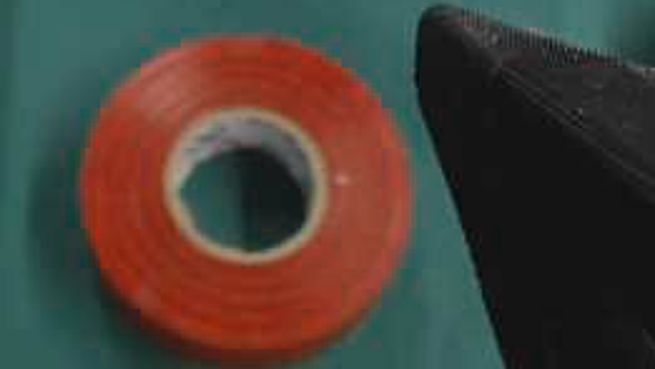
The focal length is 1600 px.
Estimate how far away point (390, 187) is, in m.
0.36
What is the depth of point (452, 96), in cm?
15.3
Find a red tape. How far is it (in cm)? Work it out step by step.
Pixel: (237, 312)
Opposite edges: (245, 38), (245, 367)
Span in pixels = 367 − 38 = 329 px
Real span ≈ 7.6 cm
Depth = focal length × real span / span in pixels = 1600 × 7.6 / 329 = 37.0 cm
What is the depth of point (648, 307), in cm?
11.2
